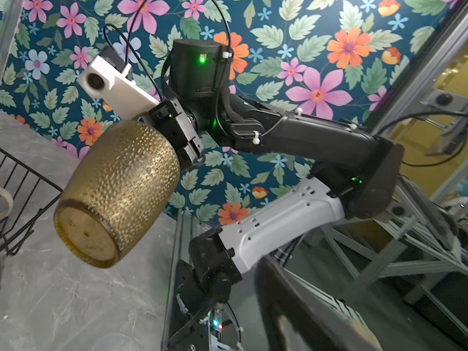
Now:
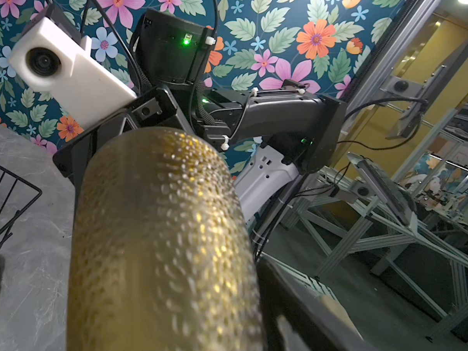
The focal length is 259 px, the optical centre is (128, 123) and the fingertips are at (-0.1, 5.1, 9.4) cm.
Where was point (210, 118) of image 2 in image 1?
[238, 118]
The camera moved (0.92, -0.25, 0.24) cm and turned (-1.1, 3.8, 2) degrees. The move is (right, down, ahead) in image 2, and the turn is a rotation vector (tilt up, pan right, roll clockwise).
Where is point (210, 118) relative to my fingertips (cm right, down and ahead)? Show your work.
Match in image 1: (238, 118)
Lens distortion: small
With the camera's turn undone = (238, 118) rotated by (1.1, -3.8, -2) degrees = (218, 110)
Disparity in x = 218 - 210 = 8 px, too small to triangulate
Estimated depth ≈ 27.3 cm
Right of the camera = (x - centre x) · depth / focal length = (210 - 128) · 27.3 / 259 = 8.6 cm
Down from the camera = (y - centre y) · depth / focal length = (118 - 123) · 27.3 / 259 = -0.5 cm
From the fingertips = (right, down, depth) - fingertips = (8.6, -0.5, 27.3) - (-0.1, 5.1, 9.4) = (8.7, -5.6, 17.9) cm
If I closed now, would that point be between the fingertips? no
